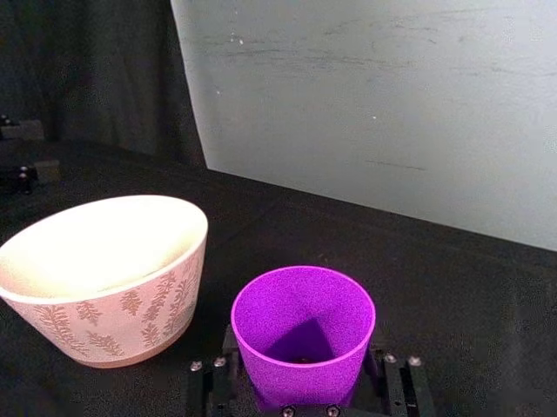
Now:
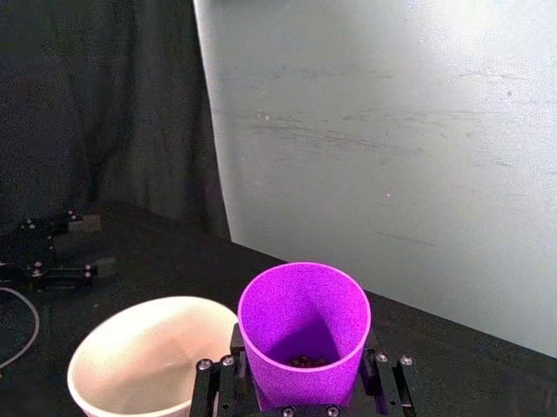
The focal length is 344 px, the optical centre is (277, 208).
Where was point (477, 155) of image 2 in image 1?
[471, 61]
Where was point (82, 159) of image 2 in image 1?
[35, 94]
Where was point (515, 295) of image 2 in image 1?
[507, 215]
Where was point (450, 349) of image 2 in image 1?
[446, 251]
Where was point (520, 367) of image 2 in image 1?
[521, 262]
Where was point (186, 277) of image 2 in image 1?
hidden
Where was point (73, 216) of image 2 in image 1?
[8, 124]
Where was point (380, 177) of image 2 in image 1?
[366, 98]
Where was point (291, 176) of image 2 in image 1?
[270, 107]
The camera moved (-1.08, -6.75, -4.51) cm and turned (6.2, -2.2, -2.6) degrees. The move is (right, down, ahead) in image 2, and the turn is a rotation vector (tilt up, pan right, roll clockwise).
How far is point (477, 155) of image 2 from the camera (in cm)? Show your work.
In image 1: (471, 61)
Lens distortion: small
Corrected for the turn = (471, 61) rotated by (-6.2, 2.2, 2.6) degrees = (487, 109)
Disparity in y = 109 - 155 = -46 px
Pixels from centre = 109 - 208 = -99 px
Depth = (focal length · move down - pixels from centre · move ahead) / disparity = (344 · (-6.75) - (-99) · (-4.51)) / (-46) = (-2322 - 446.49) / (-46) = -2768.49 / (-46) = 60.2 cm
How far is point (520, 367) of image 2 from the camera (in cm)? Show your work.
In image 1: (521, 262)
Lens distortion: small
Corrected for the turn = (521, 262) rotated by (-6.2, 2.2, 2.6) degrees = (544, 315)
Disparity in y = 315 - 367 = -52 px
Pixels from centre = 315 - 208 = 107 px
Depth = (focal length · move down - pixels from centre · move ahead) / disparity = (344 · (-6.75) - 107 · (-4.51)) / (-52) = (-2322 - (-482.57)) / (-52) = -1839.43 / (-52) = 35.4 cm
